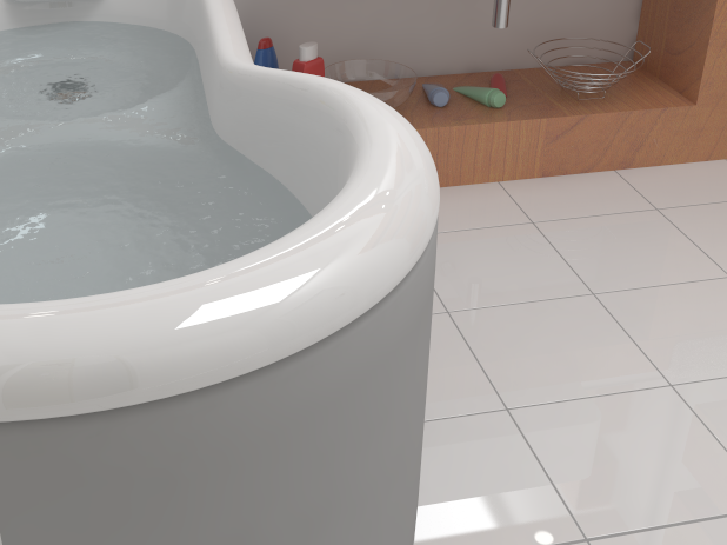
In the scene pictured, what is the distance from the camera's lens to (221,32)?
199 cm

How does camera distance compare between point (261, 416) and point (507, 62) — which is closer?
point (261, 416)

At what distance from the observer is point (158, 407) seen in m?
1.01

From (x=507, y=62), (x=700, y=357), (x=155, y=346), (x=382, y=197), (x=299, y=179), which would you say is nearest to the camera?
(x=155, y=346)

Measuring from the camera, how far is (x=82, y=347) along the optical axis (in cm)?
97

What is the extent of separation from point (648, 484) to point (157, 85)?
47.6 inches

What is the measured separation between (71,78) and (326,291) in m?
1.26

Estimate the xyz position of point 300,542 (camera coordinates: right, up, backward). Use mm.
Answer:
(-73, -311, -1207)

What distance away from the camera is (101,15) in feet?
8.08

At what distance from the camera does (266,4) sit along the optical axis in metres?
2.71

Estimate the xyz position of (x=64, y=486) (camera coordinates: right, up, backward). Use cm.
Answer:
(-29, -21, -101)

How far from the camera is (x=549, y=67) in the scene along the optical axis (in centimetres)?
301

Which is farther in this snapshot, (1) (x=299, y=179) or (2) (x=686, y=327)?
(2) (x=686, y=327)

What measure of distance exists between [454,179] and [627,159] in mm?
489

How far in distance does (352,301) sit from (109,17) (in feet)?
5.28

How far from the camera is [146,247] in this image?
153 centimetres

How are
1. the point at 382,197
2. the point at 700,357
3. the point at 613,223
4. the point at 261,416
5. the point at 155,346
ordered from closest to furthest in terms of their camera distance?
the point at 155,346 → the point at 261,416 → the point at 382,197 → the point at 700,357 → the point at 613,223

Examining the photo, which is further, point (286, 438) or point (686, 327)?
point (686, 327)

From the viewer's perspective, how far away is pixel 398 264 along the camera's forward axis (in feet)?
3.86

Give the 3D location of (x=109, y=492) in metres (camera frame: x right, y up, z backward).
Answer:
(-0.25, -0.22, -1.03)

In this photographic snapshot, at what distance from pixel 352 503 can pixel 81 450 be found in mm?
387

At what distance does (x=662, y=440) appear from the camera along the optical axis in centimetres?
187

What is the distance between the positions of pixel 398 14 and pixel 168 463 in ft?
6.60
